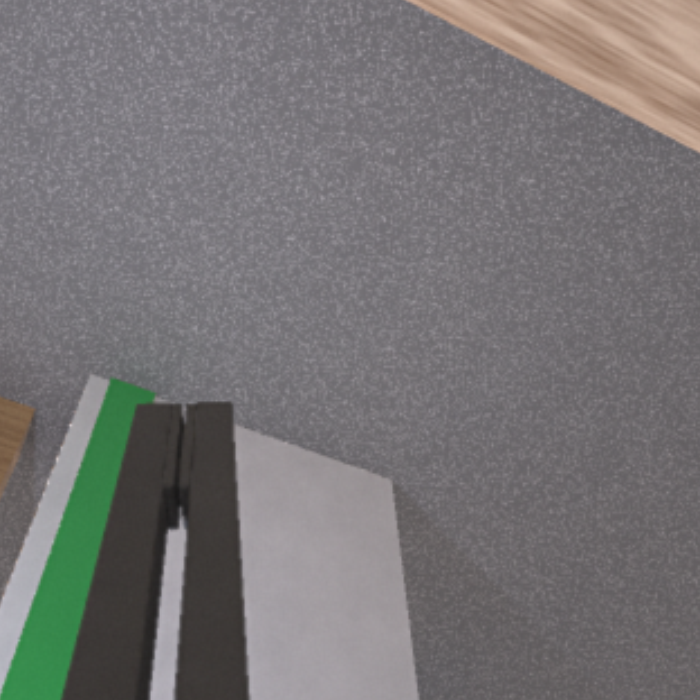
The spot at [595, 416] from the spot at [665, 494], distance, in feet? From the spot at [595, 416] to the spot at [665, 494] it is 1.3 feet.
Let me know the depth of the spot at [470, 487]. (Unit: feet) From the lens, the spot at [470, 487] is about 5.9 feet away.
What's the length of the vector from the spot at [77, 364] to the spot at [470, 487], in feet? The distance from the spot at [77, 364] to the spot at [470, 487] is 3.5 feet.
